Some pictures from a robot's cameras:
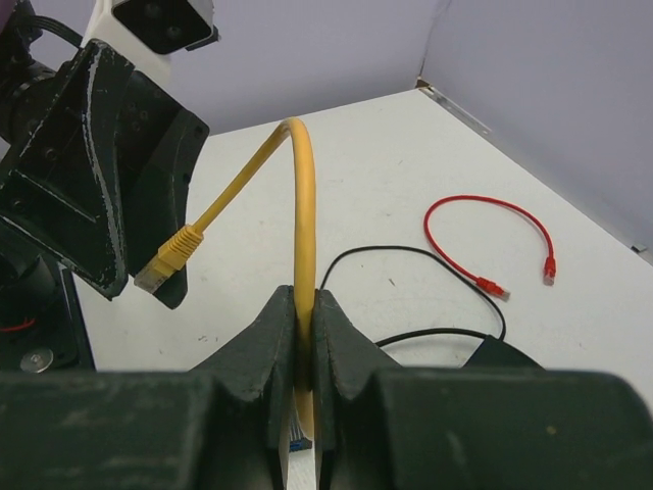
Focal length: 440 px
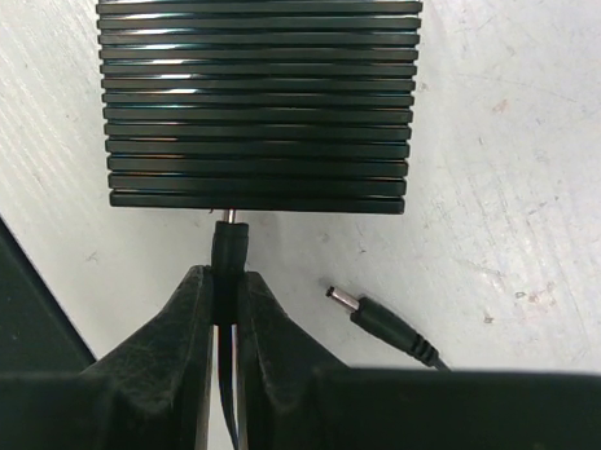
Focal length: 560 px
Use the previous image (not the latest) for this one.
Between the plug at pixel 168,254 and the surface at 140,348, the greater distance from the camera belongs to the surface at 140,348.
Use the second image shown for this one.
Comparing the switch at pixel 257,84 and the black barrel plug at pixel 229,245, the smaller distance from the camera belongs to the switch.
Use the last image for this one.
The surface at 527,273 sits 16.0 centimetres from the camera.
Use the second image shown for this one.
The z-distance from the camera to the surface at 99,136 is 14.5 centimetres.
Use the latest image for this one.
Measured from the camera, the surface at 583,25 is 13.7 centimetres away.
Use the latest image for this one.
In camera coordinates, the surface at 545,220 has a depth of 15.4 centimetres.
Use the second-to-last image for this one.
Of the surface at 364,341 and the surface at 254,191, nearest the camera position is the surface at 364,341.
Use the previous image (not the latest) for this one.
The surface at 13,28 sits 23.6 centimetres from the camera.
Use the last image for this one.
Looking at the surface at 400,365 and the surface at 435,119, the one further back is the surface at 400,365.
